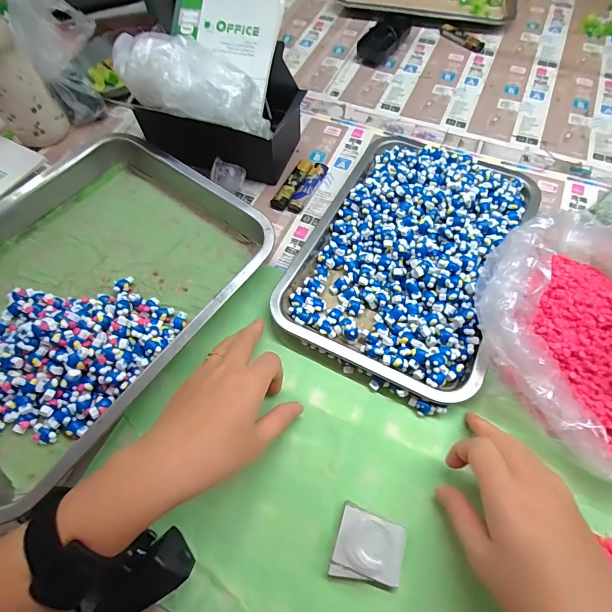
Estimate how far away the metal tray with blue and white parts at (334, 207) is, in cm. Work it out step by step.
Endpoints: (494, 164), (415, 398)
Actual size ≈ 26.4 cm
Size in the image = √((494 - 415)² + (398 - 164)²) = 247 px
Focal length ≈ 370 px
Depth = focal length · actual size / size in the image = 370 · 26.4 / 247 = 39.5 cm
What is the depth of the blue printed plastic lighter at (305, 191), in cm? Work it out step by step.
Endpoints: (324, 164), (290, 211)
Actual size ≈ 7.3 cm
Size in the image = √((324 - 290)² + (211 - 164)²) = 58 px
Depth = focal length · actual size / size in the image = 370 · 7.3 / 58 = 46.6 cm
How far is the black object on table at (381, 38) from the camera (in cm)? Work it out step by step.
Endpoints: (405, 17), (362, 63)
Actual size ≈ 10.1 cm
Size in the image = √((405 - 362)² + (63 - 17)²) = 63 px
Depth = focal length · actual size / size in the image = 370 · 10.1 / 63 = 59.3 cm
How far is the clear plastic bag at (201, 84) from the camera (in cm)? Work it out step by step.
Endpoints: (112, 59), (261, 96)
Actual size ≈ 17.1 cm
Size in the image = √((261 - 112)² + (96 - 59)²) = 154 px
Depth = focal length · actual size / size in the image = 370 · 17.1 / 154 = 41.1 cm
